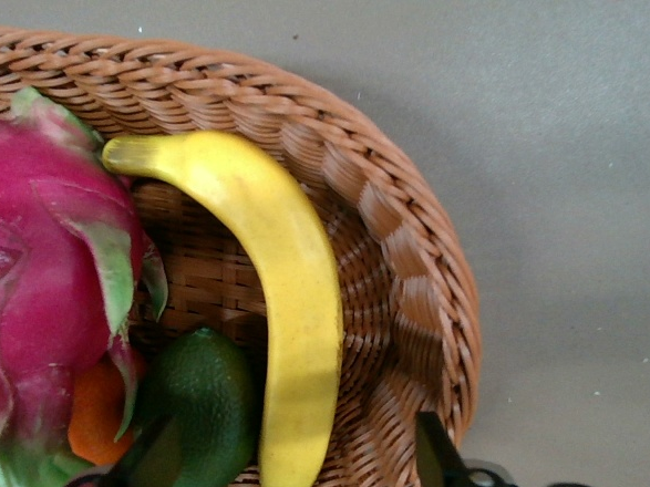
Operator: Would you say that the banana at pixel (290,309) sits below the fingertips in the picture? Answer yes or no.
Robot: no
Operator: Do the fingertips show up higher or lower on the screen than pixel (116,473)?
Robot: higher
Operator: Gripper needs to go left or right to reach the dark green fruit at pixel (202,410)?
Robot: left
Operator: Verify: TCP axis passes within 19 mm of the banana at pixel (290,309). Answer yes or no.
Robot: no
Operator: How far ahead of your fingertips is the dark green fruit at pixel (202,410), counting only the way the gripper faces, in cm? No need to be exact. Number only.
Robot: 3
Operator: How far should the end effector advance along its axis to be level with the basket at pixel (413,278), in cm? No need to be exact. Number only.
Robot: 3
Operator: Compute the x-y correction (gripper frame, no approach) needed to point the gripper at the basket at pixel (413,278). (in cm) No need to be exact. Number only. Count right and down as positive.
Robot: (+5, -5)
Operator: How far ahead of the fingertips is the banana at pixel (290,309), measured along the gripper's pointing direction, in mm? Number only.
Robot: 30
